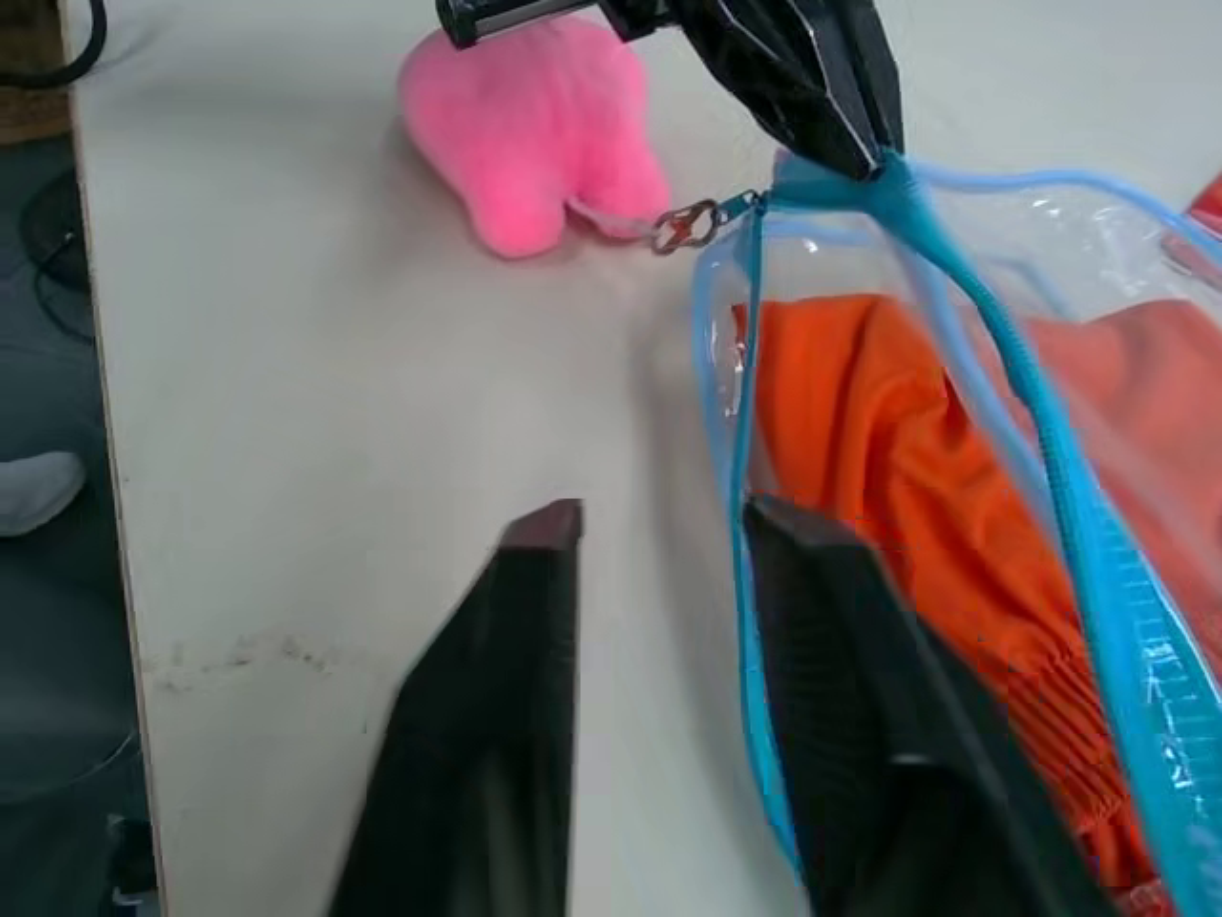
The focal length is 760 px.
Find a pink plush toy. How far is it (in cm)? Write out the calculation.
Pixel: (537, 125)
Opposite edges: (424, 156), (645, 113)
Size in pixels = sqrt((645 - 424)^2 + (156 - 113)^2) = 225 px
Physical size ≈ 7.7 cm
Distance = focal length * physical size / size in pixels = 760 * 7.7 / 225 = 26.0 cm
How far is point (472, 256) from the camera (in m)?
0.266
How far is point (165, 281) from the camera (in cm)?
24.1
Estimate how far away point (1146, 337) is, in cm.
24.2
